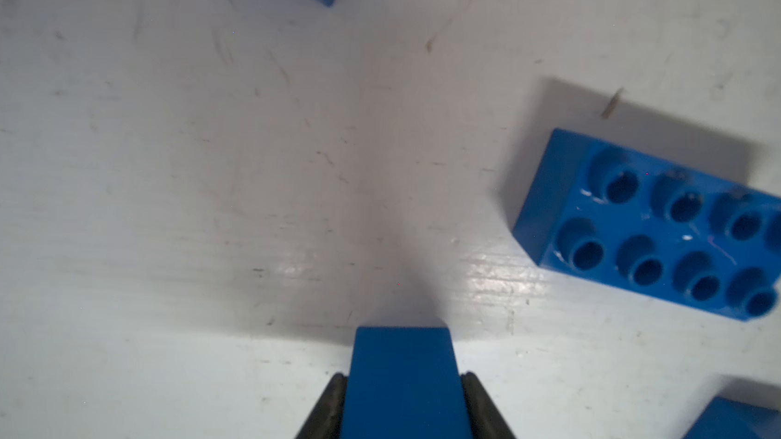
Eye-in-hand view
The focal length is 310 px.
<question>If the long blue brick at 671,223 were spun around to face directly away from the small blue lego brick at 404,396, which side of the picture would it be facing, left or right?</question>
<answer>right</answer>
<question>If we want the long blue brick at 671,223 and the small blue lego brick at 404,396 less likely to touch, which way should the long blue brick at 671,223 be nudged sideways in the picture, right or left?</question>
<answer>right</answer>
